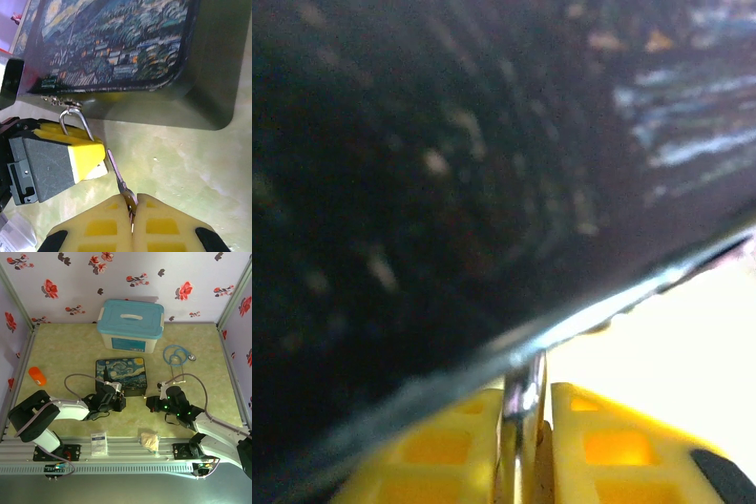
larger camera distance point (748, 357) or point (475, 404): point (748, 357)
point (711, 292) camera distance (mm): 160
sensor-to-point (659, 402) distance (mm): 137
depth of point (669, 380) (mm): 141
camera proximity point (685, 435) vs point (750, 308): point (685, 435)
